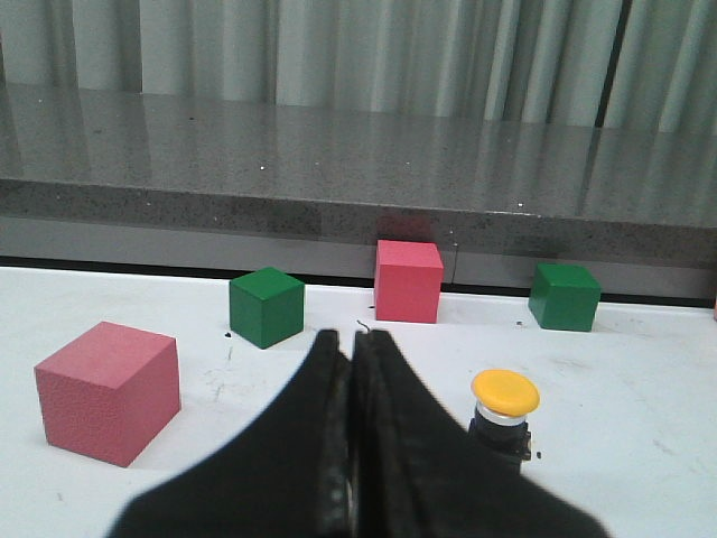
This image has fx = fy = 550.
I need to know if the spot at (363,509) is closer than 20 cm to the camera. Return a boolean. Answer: true
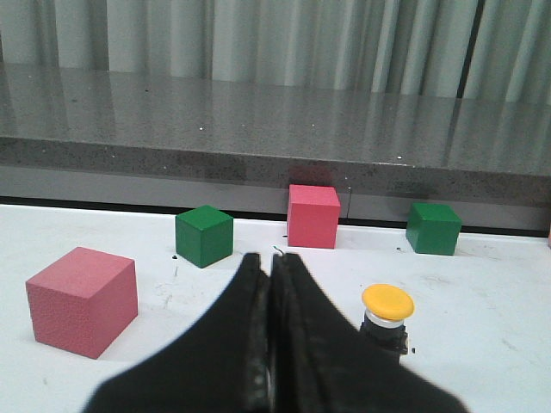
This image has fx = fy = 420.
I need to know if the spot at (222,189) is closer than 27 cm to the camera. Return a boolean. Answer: false
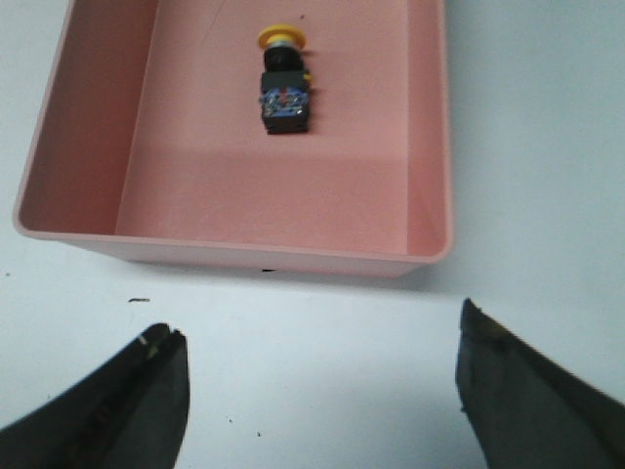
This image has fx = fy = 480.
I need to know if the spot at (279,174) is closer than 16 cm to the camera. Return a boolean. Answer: false
